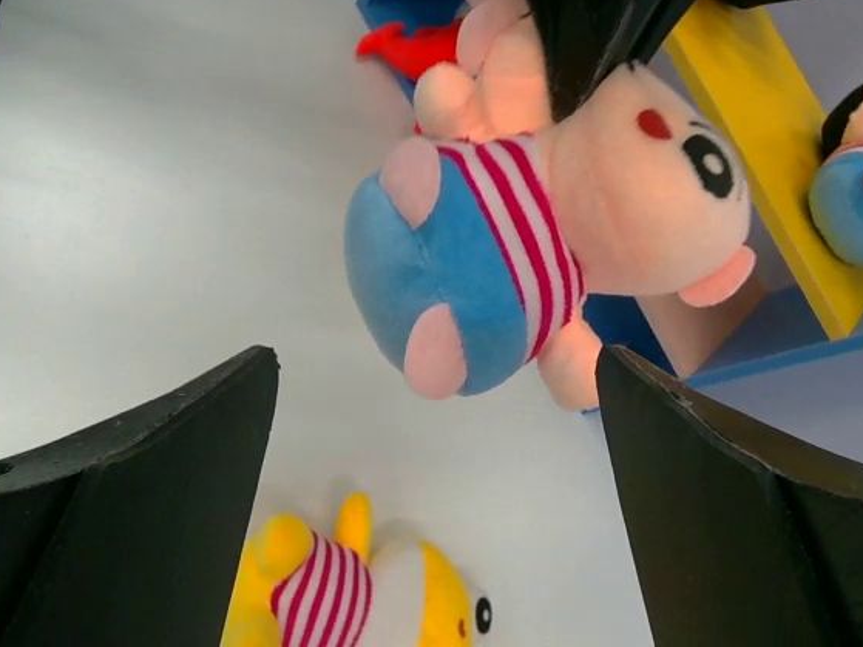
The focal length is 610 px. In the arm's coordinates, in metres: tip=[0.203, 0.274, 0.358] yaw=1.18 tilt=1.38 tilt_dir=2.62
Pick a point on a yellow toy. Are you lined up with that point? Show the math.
Yellow toy: pixel (307, 589)
Where the gripper would land if it went straight down: (157, 500)
Error right in the image: about 0.084 m
Error up in the image: about -0.052 m
Image right, in the arm's axes = (cos(yaw), sin(yaw)) = (cos(1.18), sin(1.18)) = (0.381, 0.925)
Image up, in the arm's axes = (-sin(yaw), cos(yaw)) = (-0.925, 0.381)
Move = error right * image right + error up * image up = 0.084 * (0.381, 0.925) + (-0.052) * (-0.925, 0.381) = (0.080, 0.058) m
New position = tip + move = (0.203, 0.274) + (0.080, 0.058) = (0.283, 0.332) m
Length of the move = sqrt(0.080^2 + 0.058^2) = 0.099 m
Lined up (within 0.02 m)? 0.099 >= 0.02, so no
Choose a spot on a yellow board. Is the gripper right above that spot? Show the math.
Yellow board: pixel (737, 67)
Where the gripper would land if it went straight down: (157, 500)
Error right in the image: about 0.311 m
Error up in the image: about 0.321 m
Image right, in the arm's axes = (cos(yaw), sin(yaw)) = (cos(1.18), sin(1.18)) = (0.381, 0.925)
Image up, in the arm's axes = (-sin(yaw), cos(yaw)) = (-0.925, 0.381)
Move = error right * image right + error up * image up = 0.311 * (0.381, 0.925) + 0.321 * (-0.925, 0.381) = (-0.178, 0.410) m
New position = tip + move = (0.203, 0.274) + (-0.178, 0.410) = (0.025, 0.684) m
Length of the move = sqrt((-0.178)^2 + 0.410^2) = 0.447 m
Lined up (within 0.02 m)? 0.447 >= 0.02, so no
